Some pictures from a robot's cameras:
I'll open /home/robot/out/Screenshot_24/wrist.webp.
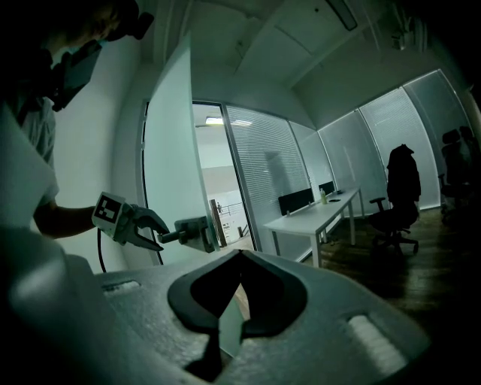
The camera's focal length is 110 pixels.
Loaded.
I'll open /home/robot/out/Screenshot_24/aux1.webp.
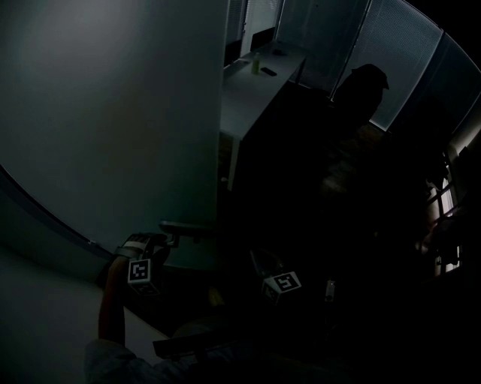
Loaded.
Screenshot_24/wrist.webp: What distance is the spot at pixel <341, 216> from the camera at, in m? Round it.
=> 2.2 m.
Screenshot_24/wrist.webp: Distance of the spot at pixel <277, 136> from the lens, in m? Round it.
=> Maybe 1.5 m.
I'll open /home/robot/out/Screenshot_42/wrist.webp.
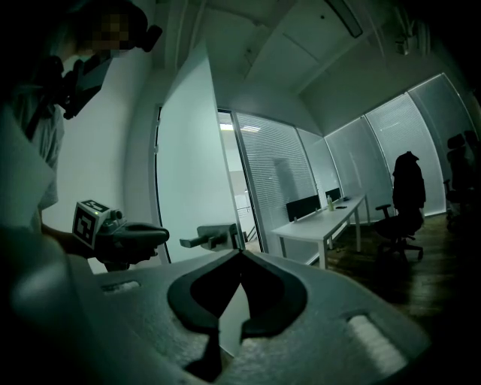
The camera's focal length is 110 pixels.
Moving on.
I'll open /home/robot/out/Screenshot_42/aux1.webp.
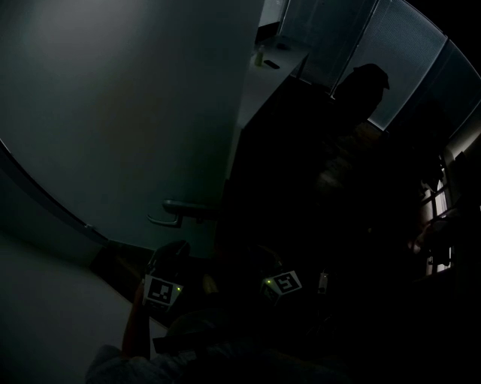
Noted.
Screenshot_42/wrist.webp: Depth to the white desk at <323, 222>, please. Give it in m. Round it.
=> 0.9 m, roughly.
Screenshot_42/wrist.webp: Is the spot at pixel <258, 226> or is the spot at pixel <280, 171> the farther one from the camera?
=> The spot at pixel <280, 171> is more distant.
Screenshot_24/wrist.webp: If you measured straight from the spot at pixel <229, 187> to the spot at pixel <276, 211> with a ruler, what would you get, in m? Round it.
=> Estimated: 2.0 m.
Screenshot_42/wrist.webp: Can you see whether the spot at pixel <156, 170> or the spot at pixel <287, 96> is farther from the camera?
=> The spot at pixel <287, 96> is more distant.
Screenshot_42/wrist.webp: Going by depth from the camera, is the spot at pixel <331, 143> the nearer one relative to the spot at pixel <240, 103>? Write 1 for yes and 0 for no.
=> 0
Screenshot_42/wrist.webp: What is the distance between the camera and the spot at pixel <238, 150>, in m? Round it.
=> Its depth is about 1.2 m.
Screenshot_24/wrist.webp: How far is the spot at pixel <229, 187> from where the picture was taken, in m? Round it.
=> Looks like 3.1 m.
